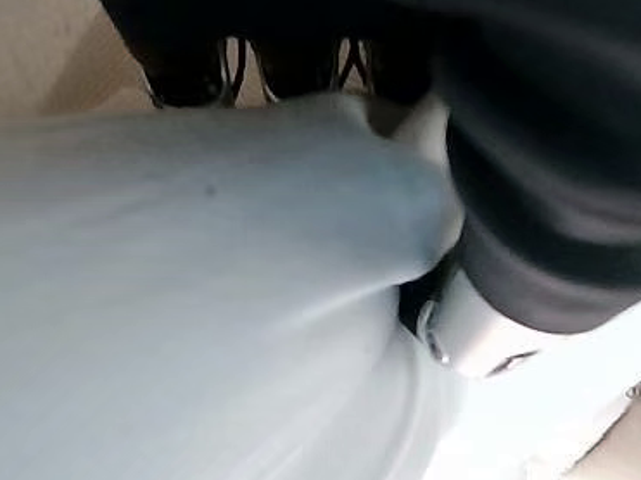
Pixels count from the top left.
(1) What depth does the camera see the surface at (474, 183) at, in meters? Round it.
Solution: 0.10
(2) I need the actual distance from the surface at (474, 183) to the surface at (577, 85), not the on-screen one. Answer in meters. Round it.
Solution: 0.03
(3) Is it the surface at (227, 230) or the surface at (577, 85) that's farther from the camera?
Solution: surface at (227, 230)
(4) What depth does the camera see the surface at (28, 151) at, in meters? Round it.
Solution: 0.13
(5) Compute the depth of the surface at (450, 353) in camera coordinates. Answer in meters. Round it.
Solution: 0.14
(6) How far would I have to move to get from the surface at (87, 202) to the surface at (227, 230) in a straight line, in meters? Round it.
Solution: 0.03
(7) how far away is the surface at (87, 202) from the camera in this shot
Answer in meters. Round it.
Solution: 0.12
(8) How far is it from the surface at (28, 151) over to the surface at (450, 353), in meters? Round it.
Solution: 0.11
